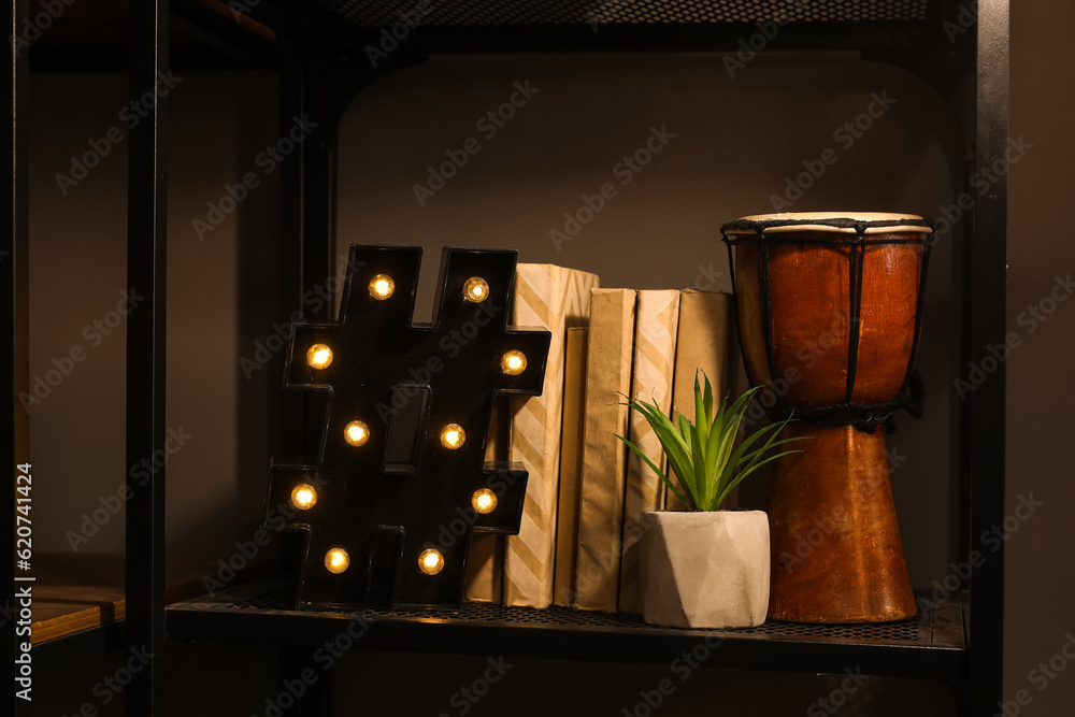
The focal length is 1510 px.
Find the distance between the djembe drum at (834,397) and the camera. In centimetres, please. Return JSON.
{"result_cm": 96.9}
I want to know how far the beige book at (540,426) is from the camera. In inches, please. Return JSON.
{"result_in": 39.7}
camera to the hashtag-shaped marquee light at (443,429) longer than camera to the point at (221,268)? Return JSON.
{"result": false}
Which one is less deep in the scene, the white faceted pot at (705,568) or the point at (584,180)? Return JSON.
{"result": "white faceted pot at (705,568)"}
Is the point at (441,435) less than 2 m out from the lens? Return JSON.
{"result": true}
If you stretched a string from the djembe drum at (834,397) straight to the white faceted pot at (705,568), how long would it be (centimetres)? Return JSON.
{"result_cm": 14.4}
